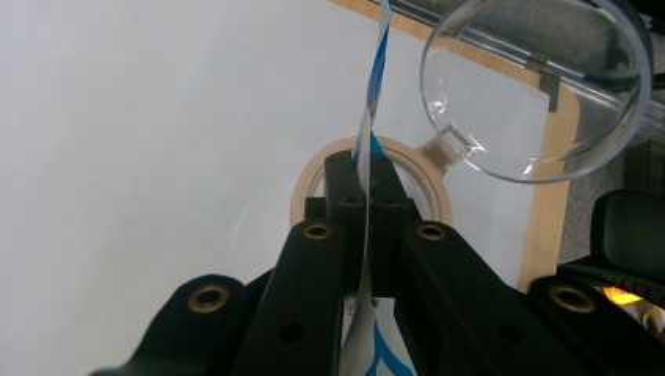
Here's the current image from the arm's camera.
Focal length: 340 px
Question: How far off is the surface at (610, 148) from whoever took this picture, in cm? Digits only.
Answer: 11.4

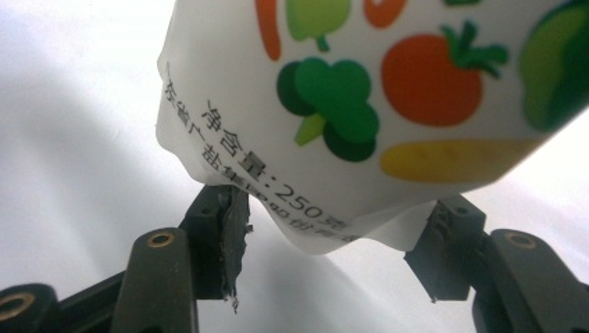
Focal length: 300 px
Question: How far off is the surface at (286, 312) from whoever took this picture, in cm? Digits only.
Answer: 11.6

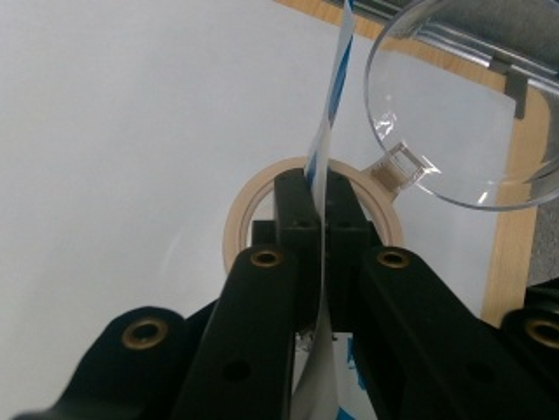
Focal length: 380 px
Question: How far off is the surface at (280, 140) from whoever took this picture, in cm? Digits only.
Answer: 27.5

